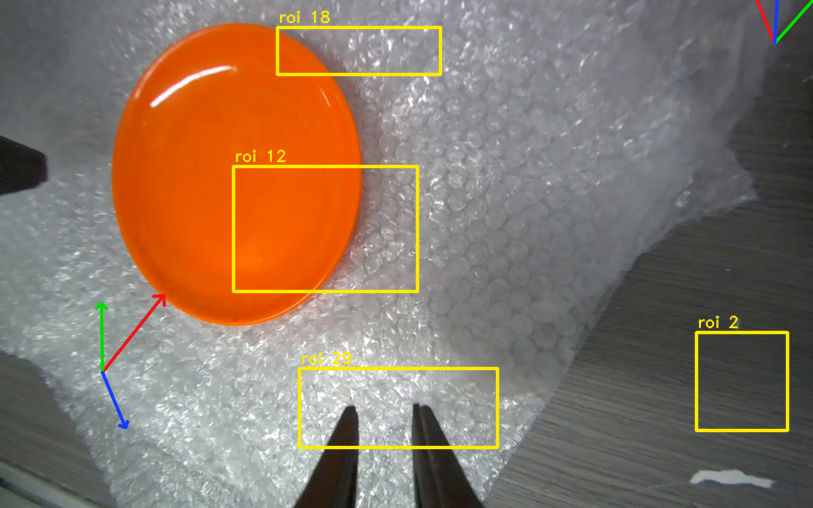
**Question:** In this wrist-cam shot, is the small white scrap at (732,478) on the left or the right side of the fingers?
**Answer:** right

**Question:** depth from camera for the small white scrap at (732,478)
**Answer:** 13.4 cm

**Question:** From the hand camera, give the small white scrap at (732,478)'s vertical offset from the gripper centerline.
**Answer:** down 6.0 cm

